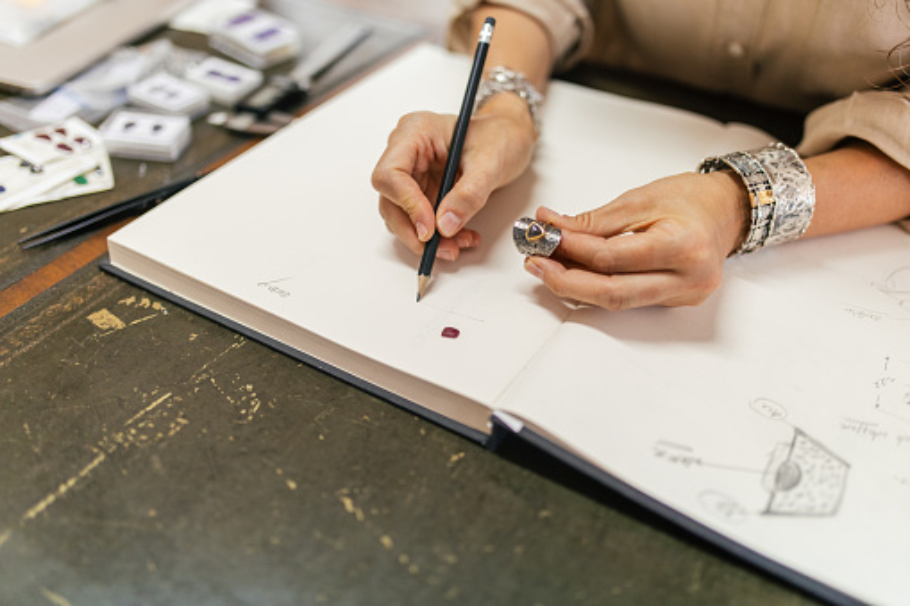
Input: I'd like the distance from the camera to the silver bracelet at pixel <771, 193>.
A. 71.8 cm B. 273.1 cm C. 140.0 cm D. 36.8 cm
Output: A
